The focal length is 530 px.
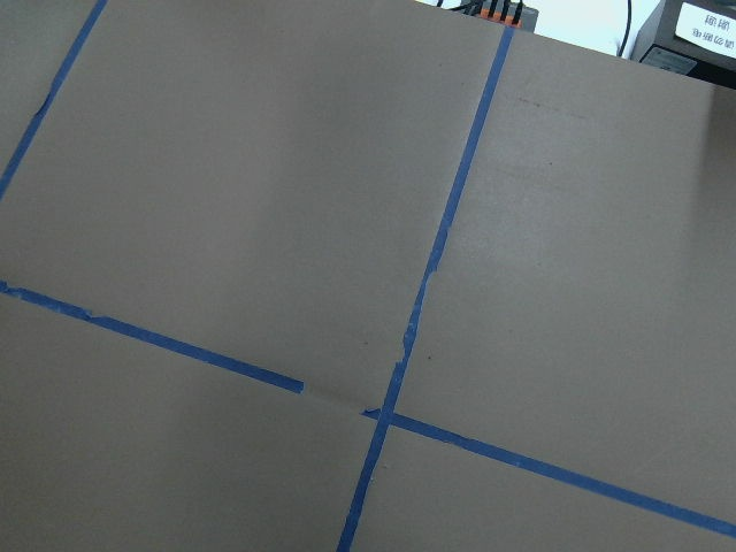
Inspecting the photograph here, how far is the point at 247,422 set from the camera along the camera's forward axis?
1.428 ft

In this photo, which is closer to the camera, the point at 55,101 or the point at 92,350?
the point at 92,350

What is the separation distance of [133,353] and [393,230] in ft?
0.81

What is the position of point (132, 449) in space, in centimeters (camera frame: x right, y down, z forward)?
(-19.1, 14.1, 42.9)

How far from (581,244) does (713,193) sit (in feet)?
0.45

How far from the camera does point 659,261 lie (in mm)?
475

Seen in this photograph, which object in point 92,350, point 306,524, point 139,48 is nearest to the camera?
point 306,524

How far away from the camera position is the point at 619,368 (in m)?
0.45

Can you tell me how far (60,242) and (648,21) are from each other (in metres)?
0.68

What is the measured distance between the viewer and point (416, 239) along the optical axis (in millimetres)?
478

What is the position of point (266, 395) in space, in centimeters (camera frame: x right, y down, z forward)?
(-8.6, 10.0, 44.1)

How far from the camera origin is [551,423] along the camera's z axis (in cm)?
43.8

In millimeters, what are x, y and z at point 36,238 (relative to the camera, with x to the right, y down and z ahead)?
(-297, -32, 474)

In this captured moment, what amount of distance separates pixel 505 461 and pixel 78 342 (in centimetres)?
36.9

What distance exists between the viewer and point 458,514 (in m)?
0.42

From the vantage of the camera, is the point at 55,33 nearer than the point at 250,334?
No

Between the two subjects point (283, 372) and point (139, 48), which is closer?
point (283, 372)

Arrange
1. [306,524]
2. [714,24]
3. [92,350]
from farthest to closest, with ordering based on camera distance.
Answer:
[714,24] > [92,350] > [306,524]

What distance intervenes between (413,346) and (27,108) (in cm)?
43.0

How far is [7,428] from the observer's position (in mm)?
432

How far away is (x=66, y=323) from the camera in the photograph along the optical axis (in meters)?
0.45

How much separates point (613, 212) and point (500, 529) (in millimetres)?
292

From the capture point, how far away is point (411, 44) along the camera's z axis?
530 millimetres
